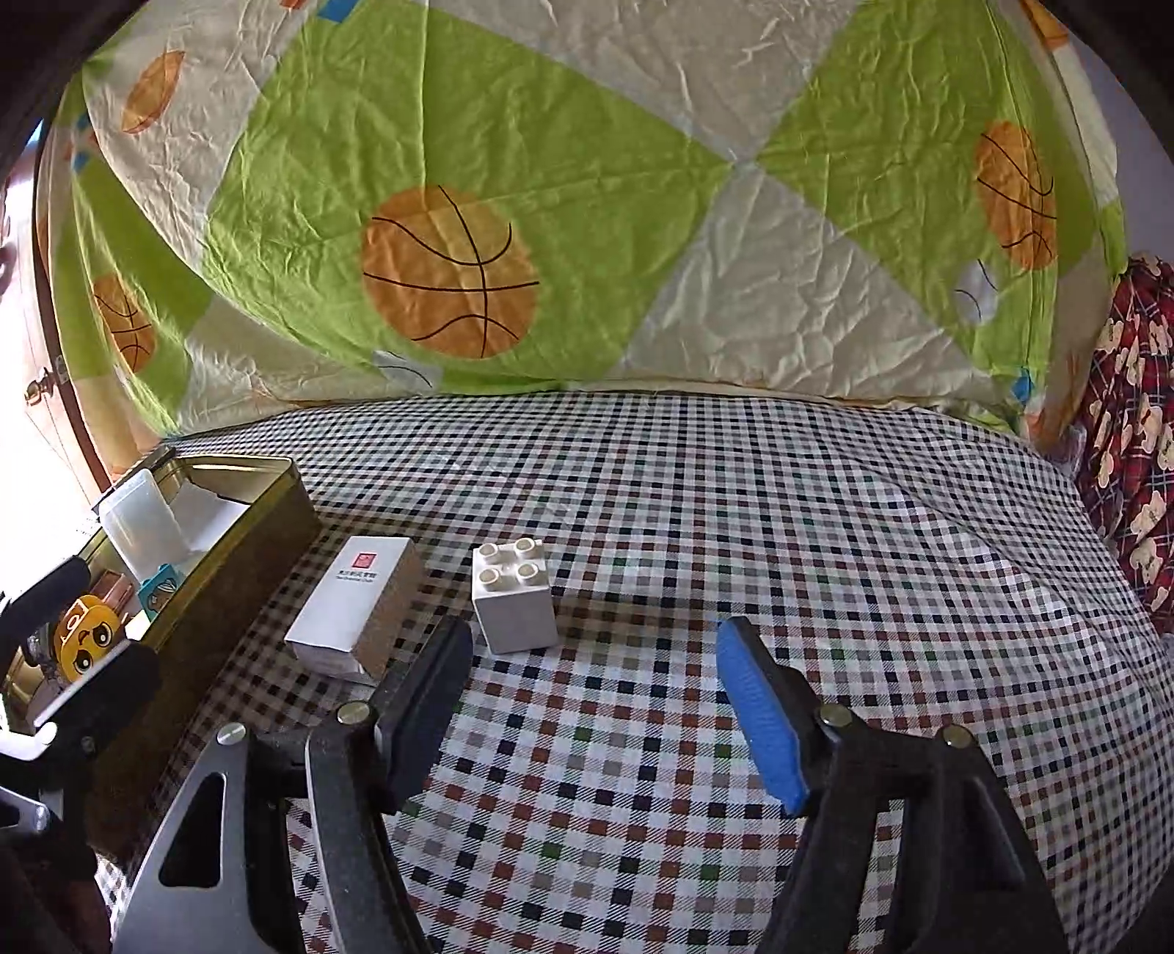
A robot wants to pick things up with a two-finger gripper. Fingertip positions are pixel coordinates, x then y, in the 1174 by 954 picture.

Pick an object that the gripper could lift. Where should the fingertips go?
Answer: [[461, 619], [577, 599]]

